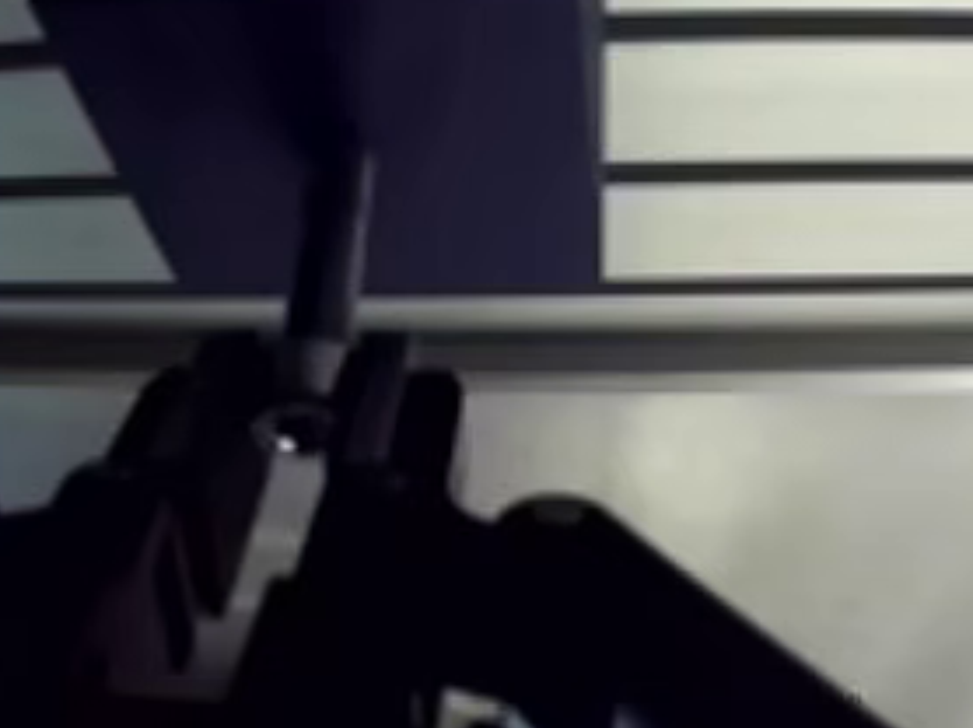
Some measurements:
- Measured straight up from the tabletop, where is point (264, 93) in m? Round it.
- 0.07 m.
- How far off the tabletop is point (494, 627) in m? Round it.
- 0.15 m.
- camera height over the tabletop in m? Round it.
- 0.19 m.
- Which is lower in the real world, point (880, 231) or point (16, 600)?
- Point (880, 231).
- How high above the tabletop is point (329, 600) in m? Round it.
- 0.15 m.
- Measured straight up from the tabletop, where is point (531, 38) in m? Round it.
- 0.07 m.
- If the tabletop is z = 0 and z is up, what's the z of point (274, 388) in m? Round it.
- 0.11 m.
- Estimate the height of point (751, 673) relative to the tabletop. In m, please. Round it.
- 0.16 m.
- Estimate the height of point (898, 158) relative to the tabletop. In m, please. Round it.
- 0.00 m.
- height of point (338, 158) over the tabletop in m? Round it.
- 0.07 m.
